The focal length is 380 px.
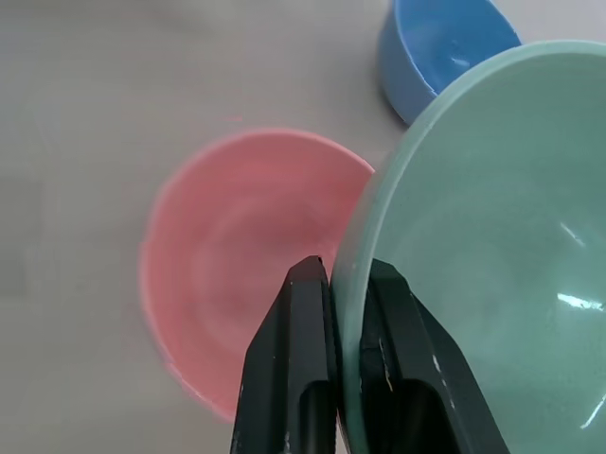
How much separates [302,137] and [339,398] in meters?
0.135

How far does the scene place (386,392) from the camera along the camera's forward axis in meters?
0.061

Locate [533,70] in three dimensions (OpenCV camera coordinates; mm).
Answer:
(52, -34, 81)

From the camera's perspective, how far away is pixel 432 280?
0.118m

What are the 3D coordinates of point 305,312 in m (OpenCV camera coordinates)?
(0.001, 0.015, 0.066)

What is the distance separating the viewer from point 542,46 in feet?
0.248

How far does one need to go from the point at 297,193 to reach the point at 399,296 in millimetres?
144

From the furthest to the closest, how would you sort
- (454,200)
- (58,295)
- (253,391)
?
(58,295)
(454,200)
(253,391)

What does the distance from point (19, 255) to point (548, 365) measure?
0.730 feet

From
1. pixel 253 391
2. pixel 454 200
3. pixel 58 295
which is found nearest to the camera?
pixel 253 391

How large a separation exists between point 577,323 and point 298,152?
0.442 ft

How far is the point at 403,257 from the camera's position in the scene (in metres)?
0.113

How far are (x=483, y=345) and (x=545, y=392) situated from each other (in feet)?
0.104

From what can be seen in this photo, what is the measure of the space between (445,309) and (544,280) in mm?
43

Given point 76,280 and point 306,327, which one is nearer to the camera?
point 306,327

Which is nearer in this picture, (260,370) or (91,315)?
(260,370)

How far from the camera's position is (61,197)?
0.181m

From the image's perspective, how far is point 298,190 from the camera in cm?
20.9

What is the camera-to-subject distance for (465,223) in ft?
0.396

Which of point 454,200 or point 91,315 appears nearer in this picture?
point 454,200

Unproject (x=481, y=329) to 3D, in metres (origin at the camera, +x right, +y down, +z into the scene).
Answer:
(0.061, 0.034, 0.124)

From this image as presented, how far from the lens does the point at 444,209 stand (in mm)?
116

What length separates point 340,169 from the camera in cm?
19.4
